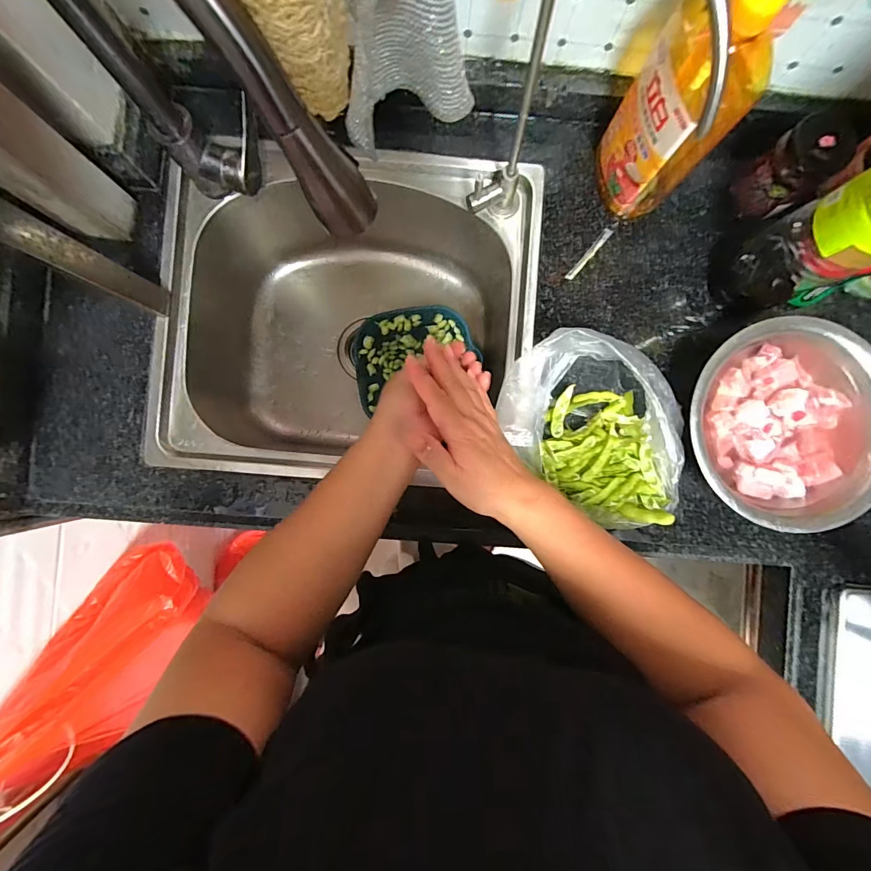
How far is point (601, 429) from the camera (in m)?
0.439
